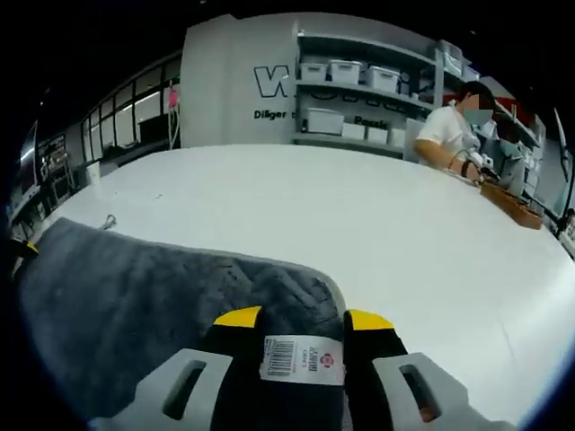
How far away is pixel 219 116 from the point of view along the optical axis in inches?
82.78

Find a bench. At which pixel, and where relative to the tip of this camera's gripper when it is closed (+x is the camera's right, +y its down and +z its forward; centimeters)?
(296, 206), offset (-1.3, -7.9, 13.9)

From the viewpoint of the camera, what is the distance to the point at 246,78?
1.895m

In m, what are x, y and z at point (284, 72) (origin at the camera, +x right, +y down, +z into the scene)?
(-0.178, -1.933, 1.856)

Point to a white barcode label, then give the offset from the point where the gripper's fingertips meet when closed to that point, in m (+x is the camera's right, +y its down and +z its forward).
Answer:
[302, 359], offset (-0.009, 0.024, -0.038)

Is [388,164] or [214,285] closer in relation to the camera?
[214,285]

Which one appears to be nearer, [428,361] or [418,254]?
[428,361]

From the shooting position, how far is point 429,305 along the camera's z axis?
0.410 ft

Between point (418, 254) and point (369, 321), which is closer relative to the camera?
point (369, 321)

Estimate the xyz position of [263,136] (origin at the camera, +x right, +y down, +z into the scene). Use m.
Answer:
(-0.461, -1.169, 2.317)

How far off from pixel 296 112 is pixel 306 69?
0.638m

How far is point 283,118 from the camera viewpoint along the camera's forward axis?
2.182 meters

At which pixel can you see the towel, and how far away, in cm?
[144, 287], 11.9 cm

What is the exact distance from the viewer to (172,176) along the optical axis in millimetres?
397

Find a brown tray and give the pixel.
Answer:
(512, 202)

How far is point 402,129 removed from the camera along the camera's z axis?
178.5cm

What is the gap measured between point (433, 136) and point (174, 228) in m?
1.085

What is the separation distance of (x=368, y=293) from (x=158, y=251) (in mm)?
209

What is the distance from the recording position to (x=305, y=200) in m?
0.287

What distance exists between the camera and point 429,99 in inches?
66.53

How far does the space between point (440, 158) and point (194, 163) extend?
3.379ft
